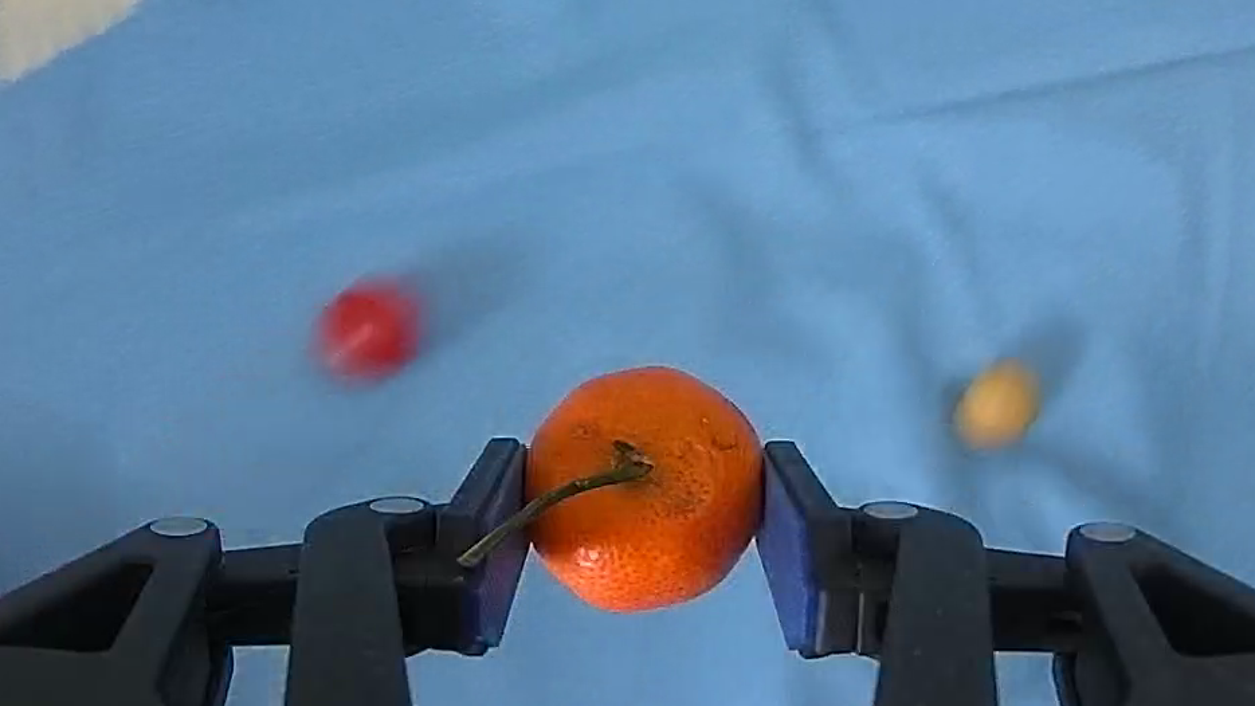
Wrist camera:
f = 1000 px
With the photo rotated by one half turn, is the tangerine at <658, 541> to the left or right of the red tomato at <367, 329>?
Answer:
left
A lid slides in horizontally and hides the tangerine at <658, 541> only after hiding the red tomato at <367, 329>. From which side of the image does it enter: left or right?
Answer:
left
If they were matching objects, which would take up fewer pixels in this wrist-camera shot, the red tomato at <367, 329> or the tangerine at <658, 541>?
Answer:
the red tomato
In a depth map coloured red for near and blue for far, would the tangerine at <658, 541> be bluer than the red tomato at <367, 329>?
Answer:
no
